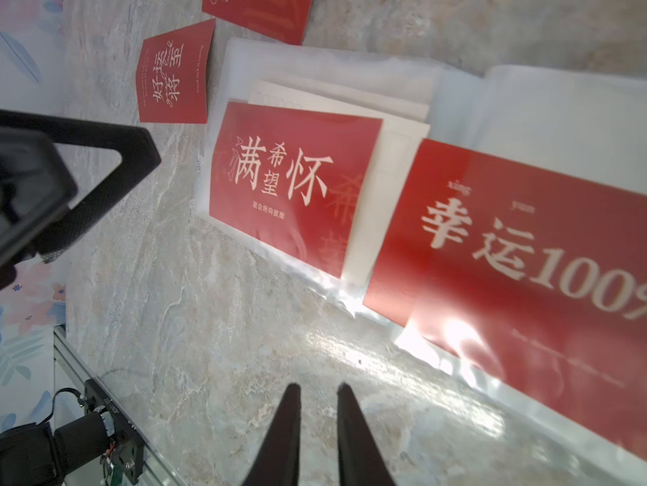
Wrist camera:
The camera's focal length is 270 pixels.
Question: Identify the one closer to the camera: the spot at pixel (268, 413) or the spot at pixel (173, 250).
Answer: the spot at pixel (268, 413)

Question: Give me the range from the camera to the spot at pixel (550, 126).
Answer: about 4.9in

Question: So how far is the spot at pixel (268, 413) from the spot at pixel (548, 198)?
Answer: about 10.4in

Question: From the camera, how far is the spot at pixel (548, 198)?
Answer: about 5.0in

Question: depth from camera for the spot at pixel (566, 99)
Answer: about 4.8in

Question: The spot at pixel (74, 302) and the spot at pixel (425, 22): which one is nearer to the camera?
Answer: the spot at pixel (425, 22)

